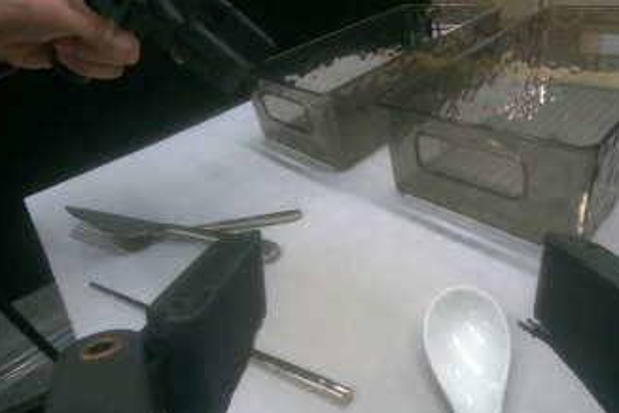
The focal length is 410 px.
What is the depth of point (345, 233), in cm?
31.3
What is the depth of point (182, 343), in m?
0.065
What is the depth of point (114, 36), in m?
0.272
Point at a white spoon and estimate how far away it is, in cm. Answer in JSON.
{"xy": [468, 345], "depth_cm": 21.4}
